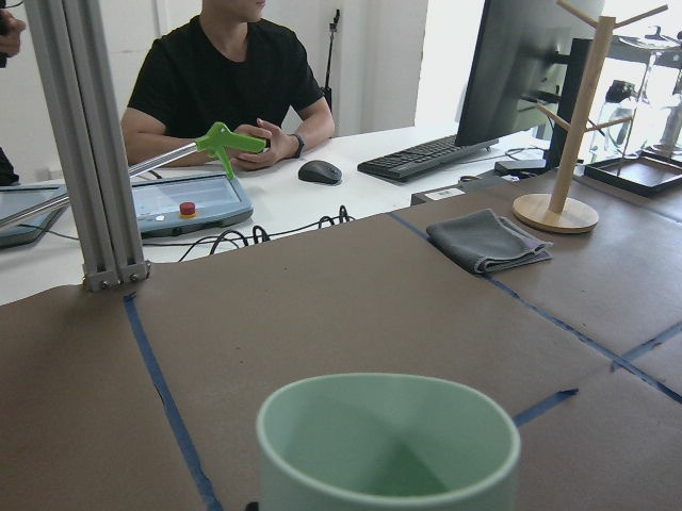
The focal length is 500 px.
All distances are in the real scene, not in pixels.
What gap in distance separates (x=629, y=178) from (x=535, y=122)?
0.910ft

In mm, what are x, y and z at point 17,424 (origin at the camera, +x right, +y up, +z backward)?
(-264, -135, -401)

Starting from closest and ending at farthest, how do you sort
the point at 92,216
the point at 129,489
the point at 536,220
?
the point at 129,489
the point at 92,216
the point at 536,220

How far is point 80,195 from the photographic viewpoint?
0.512 m

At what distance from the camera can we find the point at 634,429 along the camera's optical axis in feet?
1.352

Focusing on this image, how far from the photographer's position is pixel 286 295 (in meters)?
0.573

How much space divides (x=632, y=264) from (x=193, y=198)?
76.4cm

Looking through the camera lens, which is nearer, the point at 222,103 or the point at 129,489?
the point at 129,489

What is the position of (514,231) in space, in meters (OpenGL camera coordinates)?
(0.241, 0.037, -0.693)

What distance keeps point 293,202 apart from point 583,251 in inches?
22.85

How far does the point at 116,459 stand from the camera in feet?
1.227

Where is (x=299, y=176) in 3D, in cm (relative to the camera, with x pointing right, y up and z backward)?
(-9.9, 19.5, -117.7)

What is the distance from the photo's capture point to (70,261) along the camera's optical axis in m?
0.830

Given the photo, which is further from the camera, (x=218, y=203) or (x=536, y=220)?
(x=218, y=203)

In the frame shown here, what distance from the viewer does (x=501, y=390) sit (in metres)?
0.449

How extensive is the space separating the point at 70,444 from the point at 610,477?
1.355ft

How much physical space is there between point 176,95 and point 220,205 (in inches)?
18.56

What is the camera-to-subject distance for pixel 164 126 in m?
1.254

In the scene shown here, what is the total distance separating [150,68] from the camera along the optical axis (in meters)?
1.233

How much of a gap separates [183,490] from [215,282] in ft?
0.918

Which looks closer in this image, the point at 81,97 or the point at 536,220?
the point at 81,97

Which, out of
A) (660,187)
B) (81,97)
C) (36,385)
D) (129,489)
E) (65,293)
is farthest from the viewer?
(660,187)

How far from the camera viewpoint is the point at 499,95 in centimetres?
97.3
